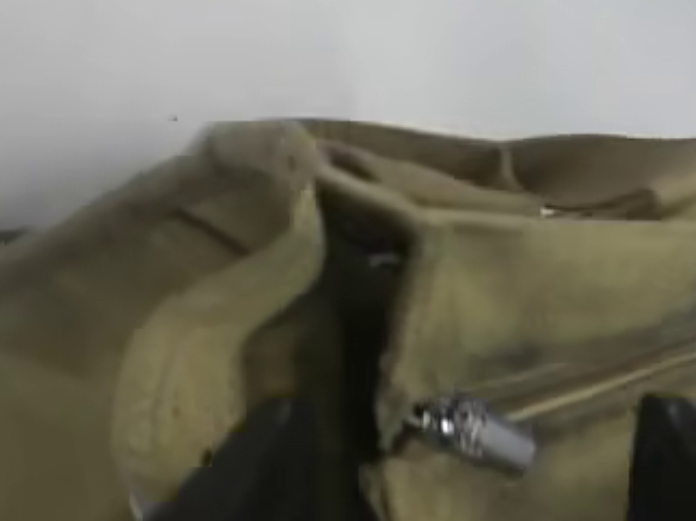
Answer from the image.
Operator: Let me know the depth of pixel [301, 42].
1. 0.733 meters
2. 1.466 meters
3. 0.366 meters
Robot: 3
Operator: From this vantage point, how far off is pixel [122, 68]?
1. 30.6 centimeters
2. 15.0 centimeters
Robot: 1
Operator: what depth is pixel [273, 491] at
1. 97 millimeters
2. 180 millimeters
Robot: 1
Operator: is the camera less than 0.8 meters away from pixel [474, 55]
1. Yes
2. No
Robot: 1
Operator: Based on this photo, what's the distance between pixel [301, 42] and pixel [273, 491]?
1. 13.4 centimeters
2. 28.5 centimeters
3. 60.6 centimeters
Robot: 2
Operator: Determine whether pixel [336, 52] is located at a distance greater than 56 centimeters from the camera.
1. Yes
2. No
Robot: 2
